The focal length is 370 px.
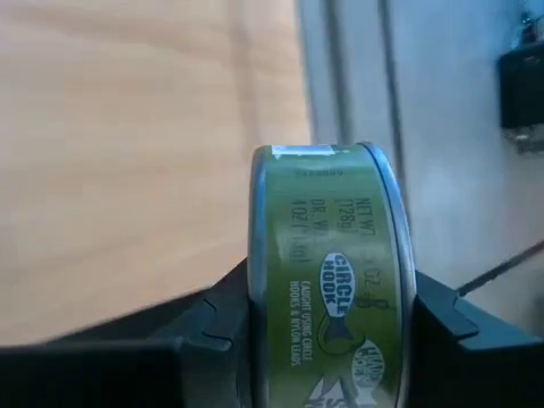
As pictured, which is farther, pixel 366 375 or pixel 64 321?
pixel 64 321

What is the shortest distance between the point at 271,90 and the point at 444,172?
2.066 metres

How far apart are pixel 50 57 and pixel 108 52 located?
0.081ft

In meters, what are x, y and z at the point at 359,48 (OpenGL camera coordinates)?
(0.399, 0.704, -1.640)

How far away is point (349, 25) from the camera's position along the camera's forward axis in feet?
5.250

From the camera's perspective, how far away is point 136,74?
18.7cm

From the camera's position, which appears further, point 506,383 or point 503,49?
point 503,49

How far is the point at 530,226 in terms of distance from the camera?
264.2cm

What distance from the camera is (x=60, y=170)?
0.172 m

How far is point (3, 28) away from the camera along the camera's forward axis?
0.519ft

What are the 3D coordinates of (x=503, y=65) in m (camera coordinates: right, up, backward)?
(1.473, 0.882, -2.252)

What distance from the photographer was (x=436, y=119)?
77.51 inches

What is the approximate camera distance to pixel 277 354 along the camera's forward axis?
0.072 metres

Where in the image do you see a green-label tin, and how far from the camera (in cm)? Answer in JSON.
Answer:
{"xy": [330, 282], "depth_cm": 7.4}

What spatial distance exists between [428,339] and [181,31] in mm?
192

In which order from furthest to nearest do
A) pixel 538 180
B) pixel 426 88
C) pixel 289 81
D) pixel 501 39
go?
pixel 538 180, pixel 501 39, pixel 426 88, pixel 289 81

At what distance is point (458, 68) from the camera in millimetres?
2053

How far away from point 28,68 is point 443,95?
2179 millimetres
